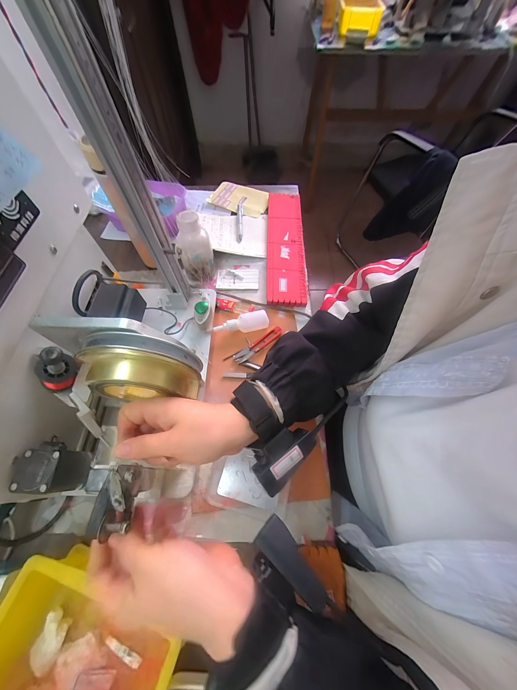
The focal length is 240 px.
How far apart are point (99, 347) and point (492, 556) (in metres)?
0.308

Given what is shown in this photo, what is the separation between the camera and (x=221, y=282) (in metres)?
0.508

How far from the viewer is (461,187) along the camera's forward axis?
170 millimetres

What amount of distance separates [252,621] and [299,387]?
0.588ft

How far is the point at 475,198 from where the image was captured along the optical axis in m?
0.165

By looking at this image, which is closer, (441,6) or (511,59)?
(441,6)

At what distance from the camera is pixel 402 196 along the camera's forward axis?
897 mm

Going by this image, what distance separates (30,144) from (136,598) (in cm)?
39.9

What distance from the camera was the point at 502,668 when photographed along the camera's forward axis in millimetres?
133

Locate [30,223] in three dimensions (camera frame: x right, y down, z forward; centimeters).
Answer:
(-21.9, -11.7, 23.0)

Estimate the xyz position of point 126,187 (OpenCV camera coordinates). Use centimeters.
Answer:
(-14.5, -17.3, 26.3)

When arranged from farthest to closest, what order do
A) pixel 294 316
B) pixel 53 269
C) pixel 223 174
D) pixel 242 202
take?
pixel 223 174 > pixel 242 202 > pixel 294 316 > pixel 53 269

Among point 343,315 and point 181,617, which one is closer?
point 181,617

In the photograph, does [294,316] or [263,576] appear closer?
[263,576]

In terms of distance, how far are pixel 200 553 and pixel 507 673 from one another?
19.6 cm

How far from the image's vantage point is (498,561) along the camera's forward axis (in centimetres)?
13.8

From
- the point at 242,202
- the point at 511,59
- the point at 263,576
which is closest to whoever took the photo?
the point at 263,576

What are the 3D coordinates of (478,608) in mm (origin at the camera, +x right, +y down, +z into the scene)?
(136, 163, 149)

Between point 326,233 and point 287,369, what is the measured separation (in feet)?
4.521

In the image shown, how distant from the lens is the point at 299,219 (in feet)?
1.902

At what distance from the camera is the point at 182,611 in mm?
169

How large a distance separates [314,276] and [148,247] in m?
1.165
